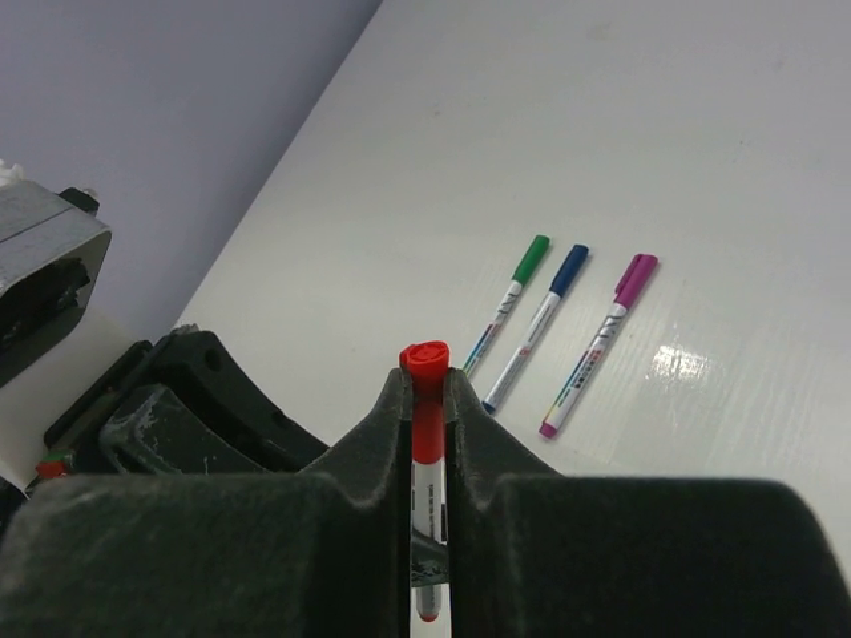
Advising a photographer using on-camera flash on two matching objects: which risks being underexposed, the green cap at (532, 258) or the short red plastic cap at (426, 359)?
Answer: The green cap.
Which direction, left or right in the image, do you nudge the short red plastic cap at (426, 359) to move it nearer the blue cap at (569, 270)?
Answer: Right.
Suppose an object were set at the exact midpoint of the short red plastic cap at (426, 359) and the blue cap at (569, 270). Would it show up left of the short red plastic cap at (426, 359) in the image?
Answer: No.
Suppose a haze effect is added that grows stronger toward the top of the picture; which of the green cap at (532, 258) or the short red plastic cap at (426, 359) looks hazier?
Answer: The green cap.
